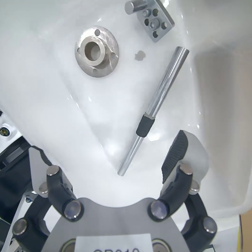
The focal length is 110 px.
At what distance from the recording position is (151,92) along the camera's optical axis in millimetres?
167

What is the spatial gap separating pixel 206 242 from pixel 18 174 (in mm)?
817

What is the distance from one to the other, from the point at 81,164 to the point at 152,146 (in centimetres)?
15.0

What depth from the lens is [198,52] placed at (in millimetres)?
141

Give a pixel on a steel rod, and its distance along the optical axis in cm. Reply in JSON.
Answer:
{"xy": [158, 105], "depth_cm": 16.1}

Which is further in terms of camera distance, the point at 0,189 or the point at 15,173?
the point at 15,173

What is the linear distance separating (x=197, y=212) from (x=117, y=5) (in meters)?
0.21

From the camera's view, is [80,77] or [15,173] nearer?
[80,77]

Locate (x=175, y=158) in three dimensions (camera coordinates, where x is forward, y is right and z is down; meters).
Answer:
(0.085, 0.036, 0.025)

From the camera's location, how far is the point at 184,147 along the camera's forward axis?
0.279 feet

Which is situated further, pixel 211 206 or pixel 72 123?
pixel 211 206

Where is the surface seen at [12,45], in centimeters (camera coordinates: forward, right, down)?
(14.0, -16.1, -11.4)

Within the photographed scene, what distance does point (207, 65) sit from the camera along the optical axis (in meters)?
0.15

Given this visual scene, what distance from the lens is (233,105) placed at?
169 millimetres

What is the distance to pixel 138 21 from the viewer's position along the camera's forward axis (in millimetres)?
129

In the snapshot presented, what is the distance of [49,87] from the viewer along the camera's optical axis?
0.551 feet

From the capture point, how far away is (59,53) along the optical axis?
5.75 inches

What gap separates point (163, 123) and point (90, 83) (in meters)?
0.13
